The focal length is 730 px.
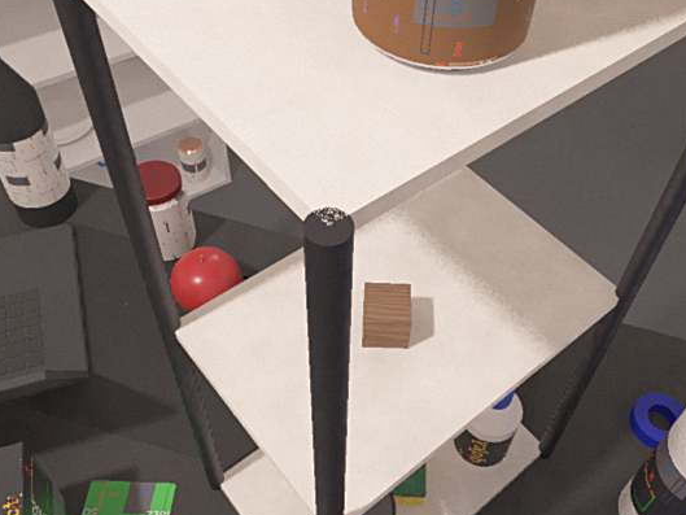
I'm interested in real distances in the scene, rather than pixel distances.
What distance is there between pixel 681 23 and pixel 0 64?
0.754 metres

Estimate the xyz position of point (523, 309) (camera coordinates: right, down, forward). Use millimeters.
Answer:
(140, 40, 556)

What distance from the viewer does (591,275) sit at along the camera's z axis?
577mm

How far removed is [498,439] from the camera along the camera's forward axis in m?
0.709

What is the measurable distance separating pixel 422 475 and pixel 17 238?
0.599m

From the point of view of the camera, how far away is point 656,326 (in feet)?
5.930

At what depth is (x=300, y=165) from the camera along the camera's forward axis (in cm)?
24.5

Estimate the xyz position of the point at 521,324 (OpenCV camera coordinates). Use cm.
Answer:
(13.6, 5.1, 54.7)

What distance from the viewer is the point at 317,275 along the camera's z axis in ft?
0.776

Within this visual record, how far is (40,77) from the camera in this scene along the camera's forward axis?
1.575 meters

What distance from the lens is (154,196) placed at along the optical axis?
0.868 meters

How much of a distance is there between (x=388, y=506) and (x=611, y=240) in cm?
154.3

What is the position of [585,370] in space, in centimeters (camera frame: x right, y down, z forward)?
(21.8, 10.1, 64.6)

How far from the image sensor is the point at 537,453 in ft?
2.576

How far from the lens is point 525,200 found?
2.077 metres
